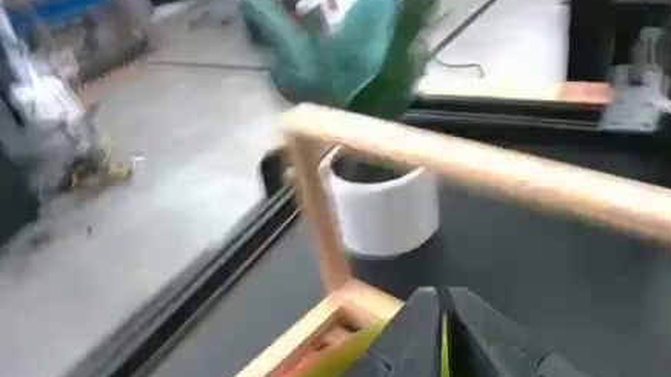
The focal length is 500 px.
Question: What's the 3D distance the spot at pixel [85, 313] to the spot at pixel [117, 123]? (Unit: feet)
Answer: 6.1 ft

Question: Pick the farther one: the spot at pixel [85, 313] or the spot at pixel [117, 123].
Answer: the spot at pixel [117, 123]

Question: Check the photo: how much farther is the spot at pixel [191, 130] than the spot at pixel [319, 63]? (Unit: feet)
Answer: 8.9 ft

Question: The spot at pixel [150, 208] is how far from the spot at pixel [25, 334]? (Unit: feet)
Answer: 2.5 ft

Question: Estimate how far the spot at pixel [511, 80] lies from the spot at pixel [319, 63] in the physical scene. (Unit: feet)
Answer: 1.4 ft

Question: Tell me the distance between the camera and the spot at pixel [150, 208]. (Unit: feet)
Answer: 7.8 ft

